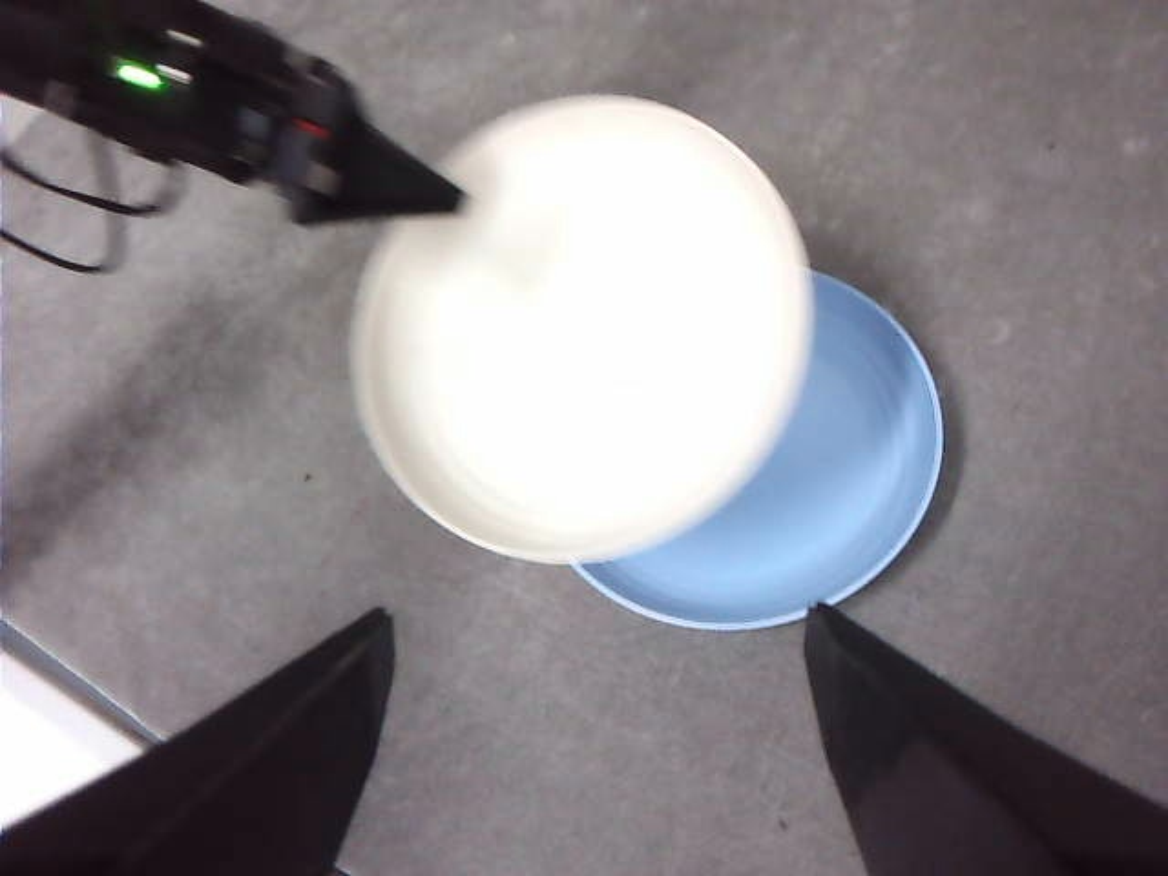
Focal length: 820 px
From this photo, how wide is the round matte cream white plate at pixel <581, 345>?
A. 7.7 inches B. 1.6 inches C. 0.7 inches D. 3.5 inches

A

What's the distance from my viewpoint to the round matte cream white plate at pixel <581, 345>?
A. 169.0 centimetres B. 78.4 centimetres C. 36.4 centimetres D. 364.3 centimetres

C

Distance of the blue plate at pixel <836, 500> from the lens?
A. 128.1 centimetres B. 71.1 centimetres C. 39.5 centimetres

C

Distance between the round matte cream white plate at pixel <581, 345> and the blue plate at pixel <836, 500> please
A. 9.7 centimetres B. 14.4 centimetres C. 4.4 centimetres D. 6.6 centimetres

B

